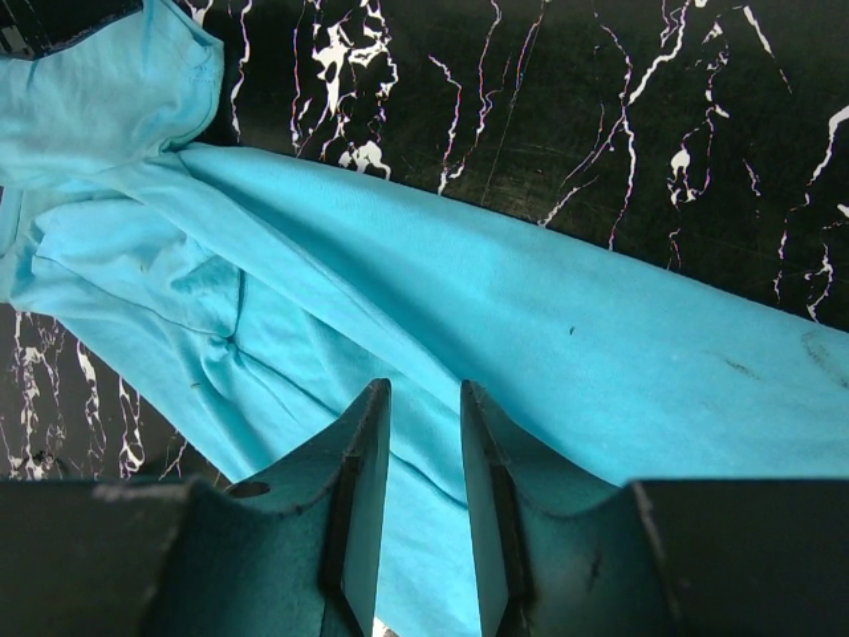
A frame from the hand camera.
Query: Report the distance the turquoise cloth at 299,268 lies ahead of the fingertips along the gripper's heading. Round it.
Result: 9 cm
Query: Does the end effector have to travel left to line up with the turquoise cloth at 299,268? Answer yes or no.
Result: yes
